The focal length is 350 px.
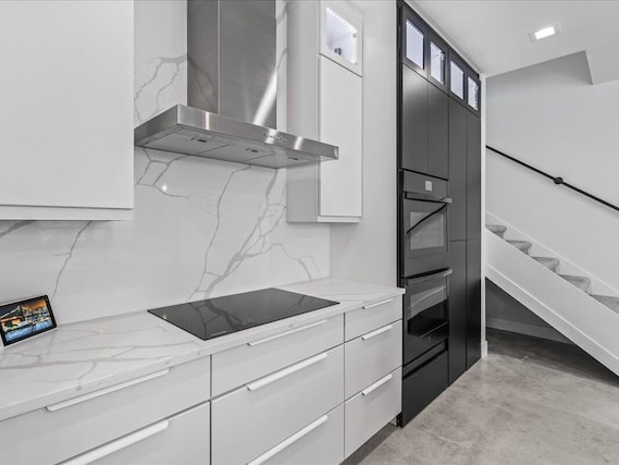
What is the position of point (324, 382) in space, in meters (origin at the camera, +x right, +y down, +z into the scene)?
(0.07, 0.69, 1.60)

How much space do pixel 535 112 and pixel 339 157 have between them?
3.20 m

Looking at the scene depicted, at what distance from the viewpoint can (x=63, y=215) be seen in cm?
108

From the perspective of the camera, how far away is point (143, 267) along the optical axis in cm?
156

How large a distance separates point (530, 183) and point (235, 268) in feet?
12.4

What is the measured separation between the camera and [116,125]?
1.17 metres

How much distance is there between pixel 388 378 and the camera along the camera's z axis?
2005 millimetres

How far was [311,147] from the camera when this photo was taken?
1.71m

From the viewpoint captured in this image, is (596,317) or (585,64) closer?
(596,317)

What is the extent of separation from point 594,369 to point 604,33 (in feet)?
9.03

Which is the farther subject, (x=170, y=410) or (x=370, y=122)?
(x=370, y=122)

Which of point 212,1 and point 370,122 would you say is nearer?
point 212,1

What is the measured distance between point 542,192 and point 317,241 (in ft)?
10.1

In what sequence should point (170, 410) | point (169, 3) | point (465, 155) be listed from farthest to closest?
point (465, 155) > point (169, 3) > point (170, 410)

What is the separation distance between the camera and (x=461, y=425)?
2220 mm

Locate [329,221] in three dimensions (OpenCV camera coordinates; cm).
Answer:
(12, -7, 215)

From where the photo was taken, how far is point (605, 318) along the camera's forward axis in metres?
2.99

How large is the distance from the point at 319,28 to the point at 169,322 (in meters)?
1.80

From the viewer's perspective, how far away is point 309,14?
2087 mm

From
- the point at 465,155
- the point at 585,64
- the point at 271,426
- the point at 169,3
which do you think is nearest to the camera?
the point at 271,426

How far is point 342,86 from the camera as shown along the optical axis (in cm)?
217

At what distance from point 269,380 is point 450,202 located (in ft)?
6.41

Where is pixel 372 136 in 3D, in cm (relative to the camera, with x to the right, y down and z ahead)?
(41, -62, 228)
